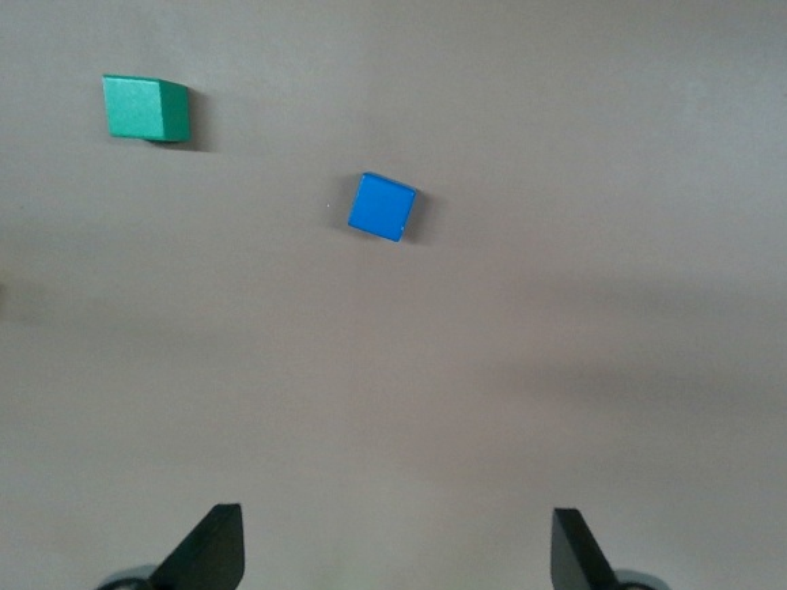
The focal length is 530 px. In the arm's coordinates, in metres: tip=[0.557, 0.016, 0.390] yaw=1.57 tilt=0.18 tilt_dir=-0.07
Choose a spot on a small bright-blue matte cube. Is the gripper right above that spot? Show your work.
Small bright-blue matte cube: pixel (382, 204)
Where the gripper would land: (428, 274)
Gap right in the picture ≈ -0.040 m
Gap up in the picture ≈ 0.074 m
Picture right, in the arm's axes = (cos(yaw), sin(yaw)) = (cos(1.57), sin(1.57)) = (0.001, 1.000)
Picture up, in the arm's axes = (-sin(yaw), cos(yaw)) = (-1.000, 0.001)
Move = gap right * picture right + gap up * picture up = -0.040 * (0.001, 1.000) + 0.074 * (-1.000, 0.001) = (-0.074, -0.040) m
Goal = tip + move = (0.557, 0.016) + (-0.074, -0.040) = (0.483, -0.024) m
Distance to move = sqrt((-0.074)^2 + (-0.040)^2) = 0.084 m
Lined up (within 0.02 m)? 0.084 >= 0.02, so no
